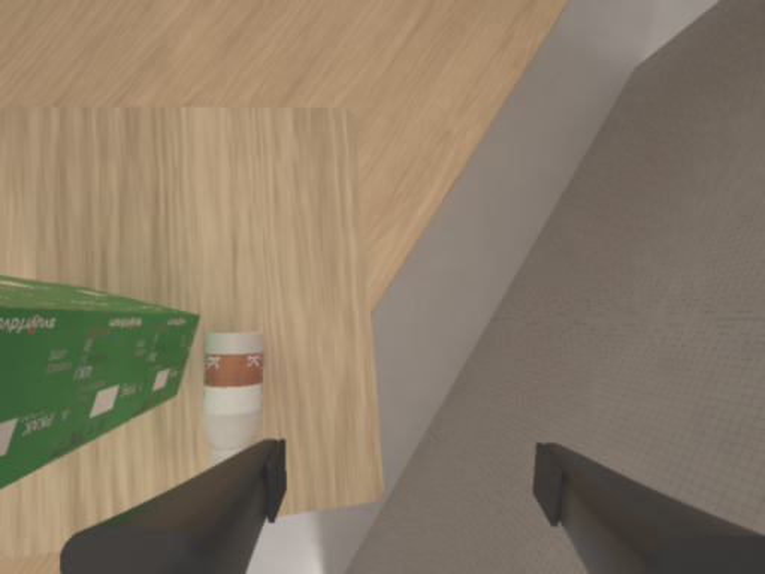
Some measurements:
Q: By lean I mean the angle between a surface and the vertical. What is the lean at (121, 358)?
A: 0°
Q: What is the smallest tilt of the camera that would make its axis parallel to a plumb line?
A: 10°
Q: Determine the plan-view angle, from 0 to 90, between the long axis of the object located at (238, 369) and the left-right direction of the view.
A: 90°
